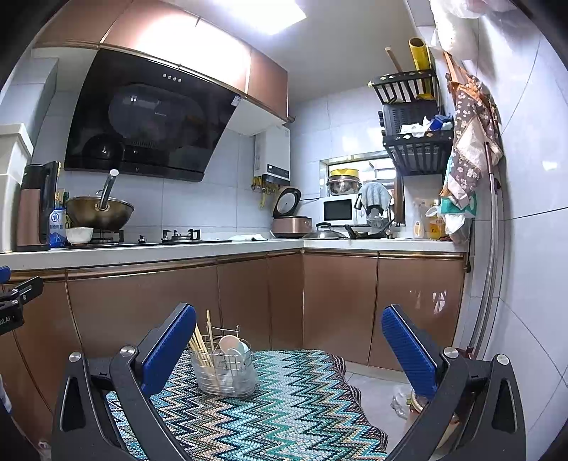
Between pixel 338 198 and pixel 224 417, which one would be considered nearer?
pixel 224 417

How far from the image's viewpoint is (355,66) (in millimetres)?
1283

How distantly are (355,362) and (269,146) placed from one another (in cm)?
167.2

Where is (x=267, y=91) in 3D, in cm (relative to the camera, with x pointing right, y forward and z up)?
(-14.9, 121.8, 101.2)

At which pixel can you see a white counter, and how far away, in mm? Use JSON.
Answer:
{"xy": [178, 250], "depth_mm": 666}

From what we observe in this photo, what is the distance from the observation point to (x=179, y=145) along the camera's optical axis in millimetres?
986

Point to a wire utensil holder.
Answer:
(224, 372)

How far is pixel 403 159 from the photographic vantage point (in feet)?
3.60

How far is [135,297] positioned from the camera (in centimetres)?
53.9

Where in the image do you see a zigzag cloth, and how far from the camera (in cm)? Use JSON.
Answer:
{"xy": [284, 408], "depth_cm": 37.3}

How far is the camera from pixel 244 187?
65.16 inches

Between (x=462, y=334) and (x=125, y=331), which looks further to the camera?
(x=462, y=334)

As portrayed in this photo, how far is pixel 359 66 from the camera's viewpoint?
4.193 ft

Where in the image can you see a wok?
[99,211]

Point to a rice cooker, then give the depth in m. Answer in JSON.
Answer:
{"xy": [291, 222], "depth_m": 1.677}

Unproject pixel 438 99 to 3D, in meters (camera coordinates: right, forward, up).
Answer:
(0.854, 0.831, 0.814)

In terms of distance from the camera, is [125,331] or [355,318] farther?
[355,318]

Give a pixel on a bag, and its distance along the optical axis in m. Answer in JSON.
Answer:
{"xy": [405, 403], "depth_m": 0.700}

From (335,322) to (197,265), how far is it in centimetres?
82.5

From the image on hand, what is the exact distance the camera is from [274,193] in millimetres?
1857

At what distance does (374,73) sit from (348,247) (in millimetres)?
1515

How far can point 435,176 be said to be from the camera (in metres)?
1.26

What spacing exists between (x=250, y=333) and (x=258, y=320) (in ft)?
0.25
